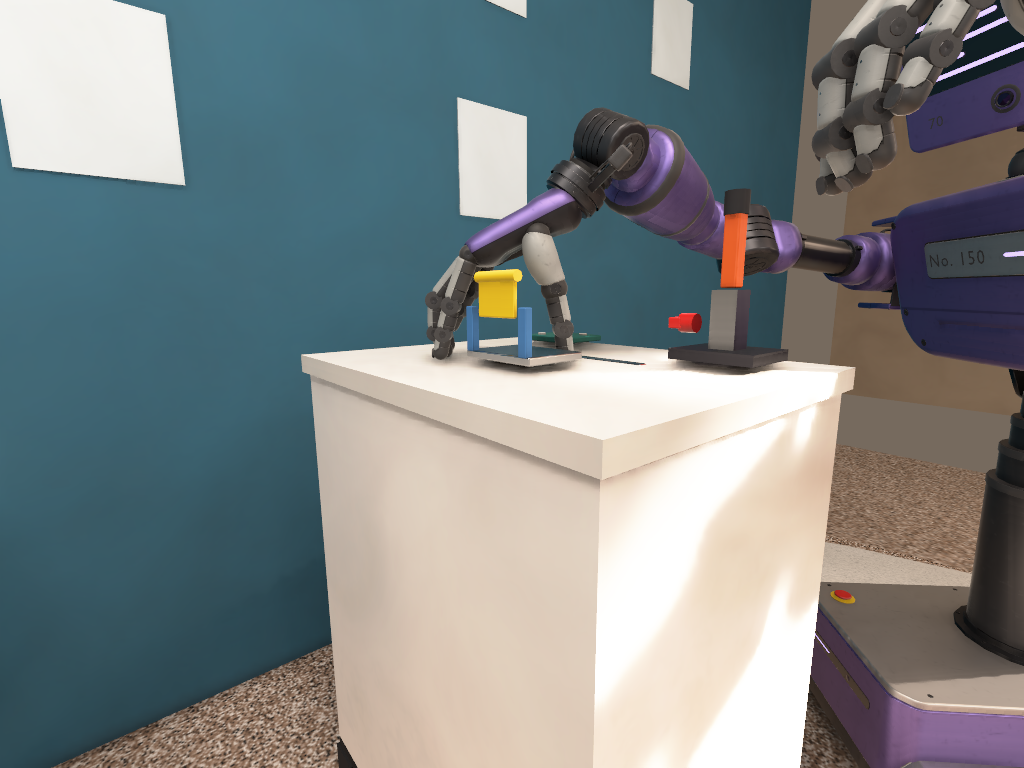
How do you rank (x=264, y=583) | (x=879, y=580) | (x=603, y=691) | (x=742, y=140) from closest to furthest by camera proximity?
(x=603, y=691), (x=264, y=583), (x=879, y=580), (x=742, y=140)

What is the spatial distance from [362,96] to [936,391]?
4959 millimetres

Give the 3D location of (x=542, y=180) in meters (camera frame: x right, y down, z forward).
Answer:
(0.101, -0.676, 1.669)

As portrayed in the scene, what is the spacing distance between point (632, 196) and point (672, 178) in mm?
63

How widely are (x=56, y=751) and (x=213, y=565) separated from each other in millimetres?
437

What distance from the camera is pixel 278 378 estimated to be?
122.5cm

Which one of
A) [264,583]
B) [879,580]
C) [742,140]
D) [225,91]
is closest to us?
[225,91]

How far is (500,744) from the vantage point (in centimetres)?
53.5

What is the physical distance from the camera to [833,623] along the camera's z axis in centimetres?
106.7

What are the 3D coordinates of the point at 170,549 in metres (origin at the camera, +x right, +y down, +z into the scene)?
(-0.767, 0.372, 1.128)

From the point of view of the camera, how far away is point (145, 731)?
112.9cm

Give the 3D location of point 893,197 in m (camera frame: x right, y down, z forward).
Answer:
(3.236, -1.582, 4.262)

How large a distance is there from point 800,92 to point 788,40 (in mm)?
281

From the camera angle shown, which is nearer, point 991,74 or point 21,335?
point 991,74

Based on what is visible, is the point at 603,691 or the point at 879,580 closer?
the point at 603,691

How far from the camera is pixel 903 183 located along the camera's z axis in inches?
165.34

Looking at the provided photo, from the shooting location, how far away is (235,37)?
1.078m

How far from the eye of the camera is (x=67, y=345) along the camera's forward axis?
972 mm

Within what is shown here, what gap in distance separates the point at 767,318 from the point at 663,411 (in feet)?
9.088

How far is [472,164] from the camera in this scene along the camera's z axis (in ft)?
4.876

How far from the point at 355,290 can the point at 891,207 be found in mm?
4862

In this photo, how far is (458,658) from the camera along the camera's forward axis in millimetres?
584

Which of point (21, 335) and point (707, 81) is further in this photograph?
point (707, 81)
